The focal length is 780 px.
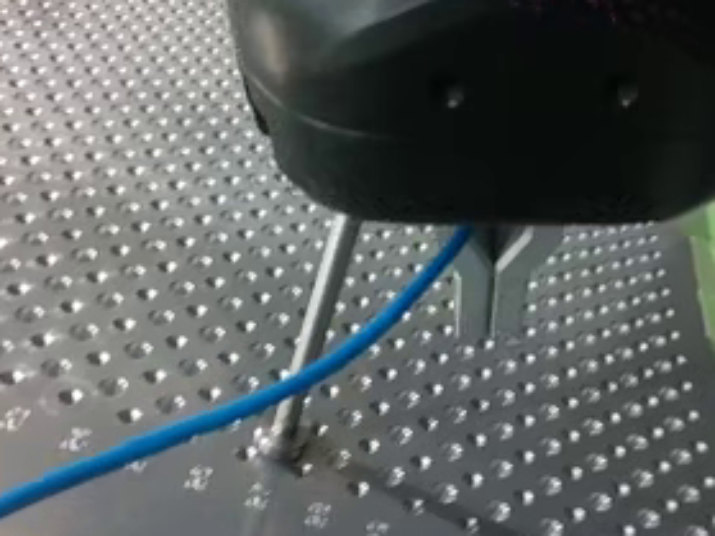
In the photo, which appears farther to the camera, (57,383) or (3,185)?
(3,185)

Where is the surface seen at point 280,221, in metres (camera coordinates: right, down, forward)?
(-0.037, -0.022, 0.383)

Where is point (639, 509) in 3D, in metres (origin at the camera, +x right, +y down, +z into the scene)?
(0.108, 0.093, 0.291)

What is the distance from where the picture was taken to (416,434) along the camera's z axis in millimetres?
292

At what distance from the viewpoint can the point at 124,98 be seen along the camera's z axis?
43.6cm

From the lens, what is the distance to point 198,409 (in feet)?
0.908

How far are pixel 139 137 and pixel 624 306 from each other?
267 millimetres

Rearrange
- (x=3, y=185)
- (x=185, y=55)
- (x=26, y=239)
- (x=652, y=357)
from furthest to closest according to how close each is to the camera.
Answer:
(x=185, y=55) > (x=652, y=357) > (x=3, y=185) > (x=26, y=239)

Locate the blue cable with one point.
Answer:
(265,401)

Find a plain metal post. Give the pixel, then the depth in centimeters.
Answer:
(316,326), 24.0 centimeters

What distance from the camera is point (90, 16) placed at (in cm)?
50.5

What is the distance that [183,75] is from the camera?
47.7 centimetres

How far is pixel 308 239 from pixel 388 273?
41 mm

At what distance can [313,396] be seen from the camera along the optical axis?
296mm

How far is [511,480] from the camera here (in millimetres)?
286

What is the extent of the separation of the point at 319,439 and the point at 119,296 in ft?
0.325

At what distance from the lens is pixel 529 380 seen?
0.335 metres

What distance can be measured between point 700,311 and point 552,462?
0.176 metres

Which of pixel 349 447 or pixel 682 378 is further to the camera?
pixel 682 378
